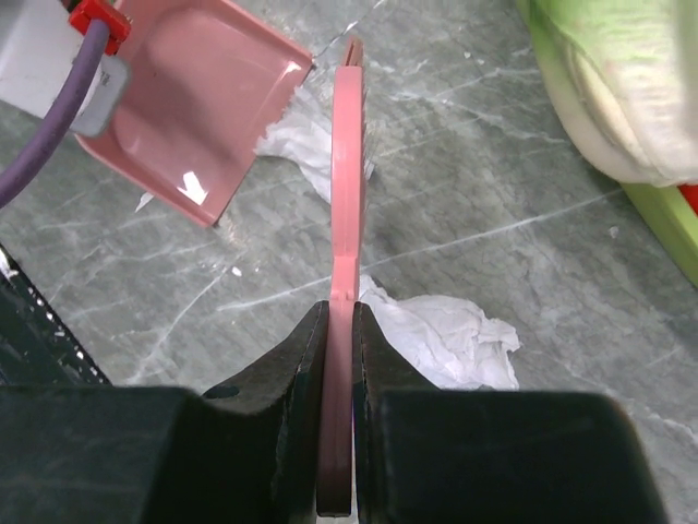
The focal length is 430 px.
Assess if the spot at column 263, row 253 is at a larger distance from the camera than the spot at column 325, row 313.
Yes.
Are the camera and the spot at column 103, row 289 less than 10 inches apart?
No.
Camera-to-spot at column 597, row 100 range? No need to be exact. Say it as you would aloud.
Seven inches.
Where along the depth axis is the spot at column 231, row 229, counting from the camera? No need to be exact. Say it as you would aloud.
Thirteen inches.
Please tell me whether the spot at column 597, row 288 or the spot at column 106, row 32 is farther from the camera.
The spot at column 597, row 288.
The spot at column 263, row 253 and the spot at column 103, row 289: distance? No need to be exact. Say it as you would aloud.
Five inches.
